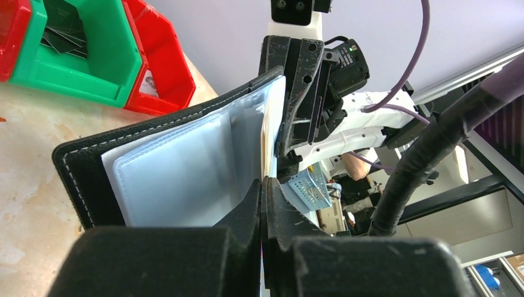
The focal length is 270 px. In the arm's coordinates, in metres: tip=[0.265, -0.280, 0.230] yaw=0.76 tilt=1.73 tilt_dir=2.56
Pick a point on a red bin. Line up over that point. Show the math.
Red bin: pixel (151, 27)
Spot straight below the gripper: (46, 296)
Error right in the image ≈ -0.126 m (as if seen from straight overhead; perspective puts the point's pixel right of the landing spot)
Error up in the image ≈ 0.382 m
Image right, in the arm's axes = (cos(yaw), sin(yaw)) = (cos(0.76), sin(0.76)) = (0.725, 0.689)
Image up, in the arm's axes = (-sin(yaw), cos(yaw)) = (-0.689, 0.725)
Move = error right × image right + error up × image up = -0.126 × (0.725, 0.689) + 0.382 × (-0.689, 0.725) = (-0.355, 0.190) m
New position = tip + move = (0.265, -0.280) + (-0.355, 0.190) = (-0.090, -0.090) m
Length of the move = √((-0.355)² + 0.190²) = 0.403 m
Lined up before the move (within 0.02 m)? 0.403 ≥ 0.02, so no
